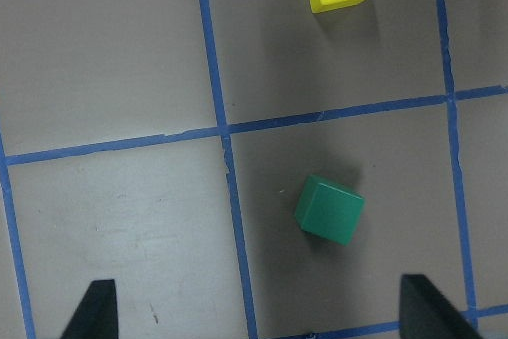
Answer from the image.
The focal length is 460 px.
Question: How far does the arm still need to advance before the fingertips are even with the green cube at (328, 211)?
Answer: 28.1cm

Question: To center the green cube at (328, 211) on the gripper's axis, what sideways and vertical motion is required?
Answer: 9.3cm to the right, then 6.0cm down

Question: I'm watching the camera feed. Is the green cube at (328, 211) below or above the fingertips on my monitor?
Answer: above

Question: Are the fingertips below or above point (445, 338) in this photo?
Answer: above

